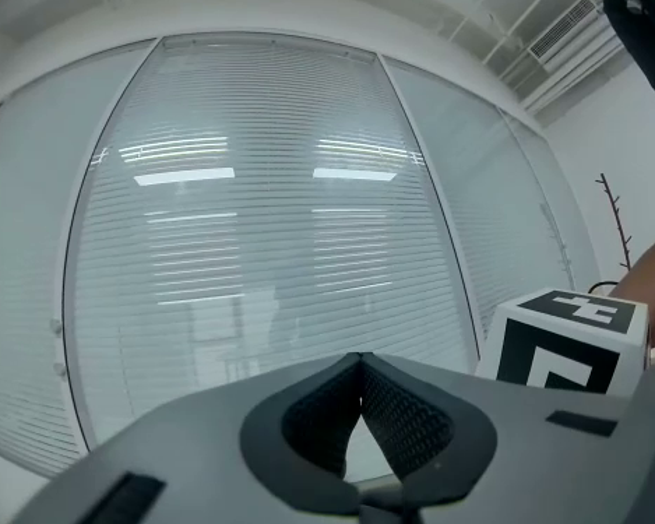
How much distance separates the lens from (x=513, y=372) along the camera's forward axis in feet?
0.240

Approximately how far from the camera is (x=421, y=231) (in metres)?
0.587

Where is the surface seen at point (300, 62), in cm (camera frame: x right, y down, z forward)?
(-14.0, -81.7, 66.9)

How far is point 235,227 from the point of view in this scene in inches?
18.86

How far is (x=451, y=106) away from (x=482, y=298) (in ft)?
3.331

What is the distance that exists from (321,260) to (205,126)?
51.9 centimetres

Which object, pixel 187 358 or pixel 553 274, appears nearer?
pixel 187 358

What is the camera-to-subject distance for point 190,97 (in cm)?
52.7

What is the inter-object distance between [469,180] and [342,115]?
1.855 ft

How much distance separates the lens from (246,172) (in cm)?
51.3

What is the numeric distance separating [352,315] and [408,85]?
1085mm

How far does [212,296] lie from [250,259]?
0.115 metres

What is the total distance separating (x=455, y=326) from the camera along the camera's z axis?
21.18 inches

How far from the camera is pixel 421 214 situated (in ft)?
1.974

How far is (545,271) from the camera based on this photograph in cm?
71.1

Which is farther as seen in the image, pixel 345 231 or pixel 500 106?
pixel 500 106

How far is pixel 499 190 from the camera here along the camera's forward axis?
0.746 meters

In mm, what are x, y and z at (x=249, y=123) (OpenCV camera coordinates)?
(-244, -404, 549)

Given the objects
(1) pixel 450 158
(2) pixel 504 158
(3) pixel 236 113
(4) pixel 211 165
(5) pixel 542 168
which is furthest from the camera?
(5) pixel 542 168

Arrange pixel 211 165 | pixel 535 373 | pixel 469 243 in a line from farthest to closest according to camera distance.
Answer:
pixel 469 243, pixel 211 165, pixel 535 373

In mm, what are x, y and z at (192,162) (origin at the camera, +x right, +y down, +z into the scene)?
(-363, -252, 486)

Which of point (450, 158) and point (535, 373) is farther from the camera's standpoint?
point (450, 158)

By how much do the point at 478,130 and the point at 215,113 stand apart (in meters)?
1.233
